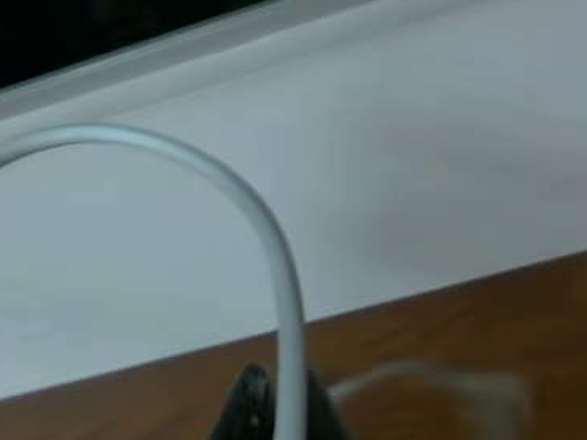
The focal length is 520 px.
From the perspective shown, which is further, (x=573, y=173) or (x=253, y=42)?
(x=573, y=173)

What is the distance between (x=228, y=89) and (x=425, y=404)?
38.2cm

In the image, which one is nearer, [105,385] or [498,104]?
[498,104]

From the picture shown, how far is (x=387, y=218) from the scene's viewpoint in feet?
1.729

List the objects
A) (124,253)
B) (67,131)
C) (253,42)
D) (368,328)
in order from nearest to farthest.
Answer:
(67,131) < (253,42) < (124,253) < (368,328)

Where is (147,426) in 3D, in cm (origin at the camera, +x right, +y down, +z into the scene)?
(-17.3, 24.4, 59.9)

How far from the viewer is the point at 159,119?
40.3cm

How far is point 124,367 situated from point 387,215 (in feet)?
1.284

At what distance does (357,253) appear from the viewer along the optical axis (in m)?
0.561

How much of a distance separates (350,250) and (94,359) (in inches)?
13.79

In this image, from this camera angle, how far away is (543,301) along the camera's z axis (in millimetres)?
597

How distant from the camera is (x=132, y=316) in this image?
0.579m

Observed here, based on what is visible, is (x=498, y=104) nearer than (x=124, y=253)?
Yes

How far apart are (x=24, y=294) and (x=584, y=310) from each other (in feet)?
1.975

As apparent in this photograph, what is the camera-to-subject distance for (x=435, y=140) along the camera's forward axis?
0.463 meters

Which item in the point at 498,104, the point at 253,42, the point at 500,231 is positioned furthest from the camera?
the point at 500,231

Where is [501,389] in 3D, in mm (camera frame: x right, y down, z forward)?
(215, 176, 544)

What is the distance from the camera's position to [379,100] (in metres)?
0.423

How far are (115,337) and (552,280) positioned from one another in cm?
51.7

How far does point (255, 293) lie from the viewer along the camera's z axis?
583 millimetres

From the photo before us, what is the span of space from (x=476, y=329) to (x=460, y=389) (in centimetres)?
7.5

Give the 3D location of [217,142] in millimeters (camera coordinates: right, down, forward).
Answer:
(-64, -65, 426)

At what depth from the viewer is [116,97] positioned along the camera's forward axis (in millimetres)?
389
